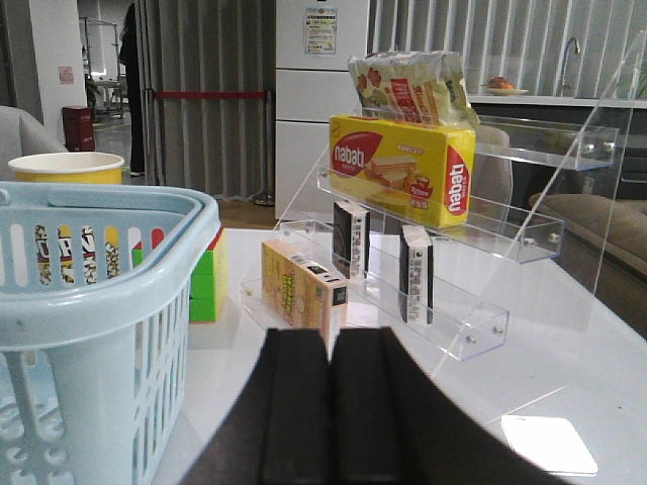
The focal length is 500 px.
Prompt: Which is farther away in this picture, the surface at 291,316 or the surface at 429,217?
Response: surface at 291,316

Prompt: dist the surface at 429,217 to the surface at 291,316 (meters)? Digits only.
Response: 0.189

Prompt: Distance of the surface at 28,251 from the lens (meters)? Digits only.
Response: 0.415

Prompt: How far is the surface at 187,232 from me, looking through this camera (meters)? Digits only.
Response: 0.310

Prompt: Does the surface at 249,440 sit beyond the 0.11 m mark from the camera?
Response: no

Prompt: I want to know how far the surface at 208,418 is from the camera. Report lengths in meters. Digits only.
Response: 0.421

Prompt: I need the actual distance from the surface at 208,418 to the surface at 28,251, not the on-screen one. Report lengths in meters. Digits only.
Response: 0.204

